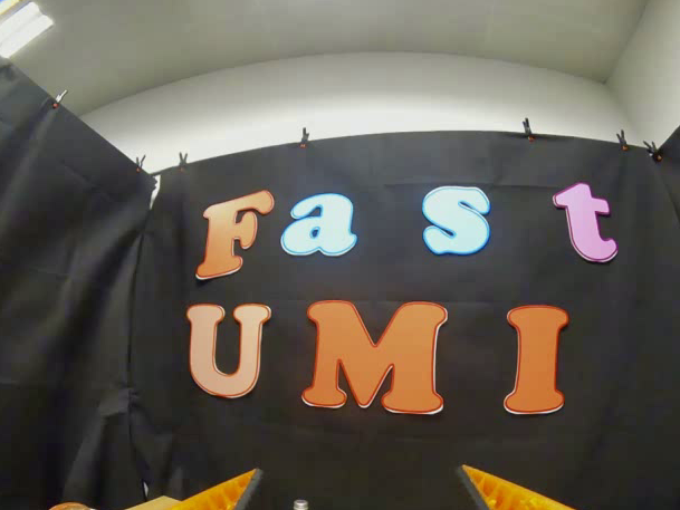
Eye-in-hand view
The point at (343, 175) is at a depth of one hundred twenty-two centimetres.
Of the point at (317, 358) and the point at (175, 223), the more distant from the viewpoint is the point at (175, 223).
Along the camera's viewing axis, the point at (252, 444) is ninety-three centimetres out.
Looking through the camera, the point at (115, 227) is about one hundred twenty-nine centimetres away.
